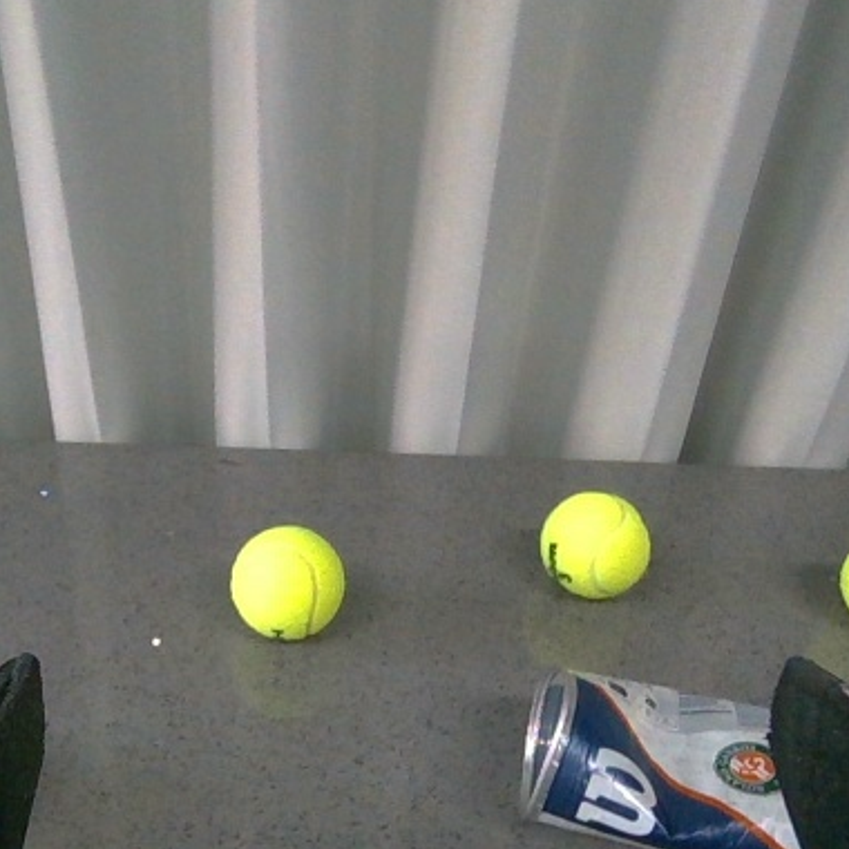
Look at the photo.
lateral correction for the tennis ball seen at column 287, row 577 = Left.
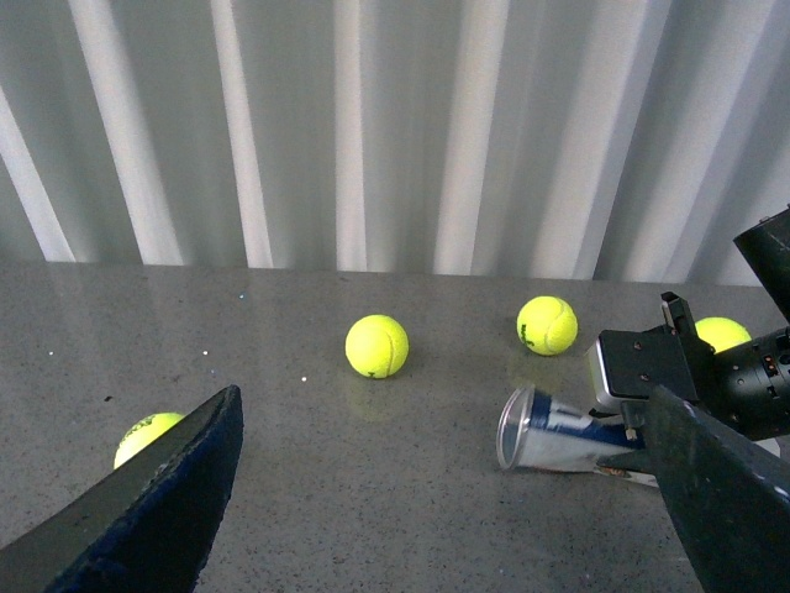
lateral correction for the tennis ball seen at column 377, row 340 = Left.
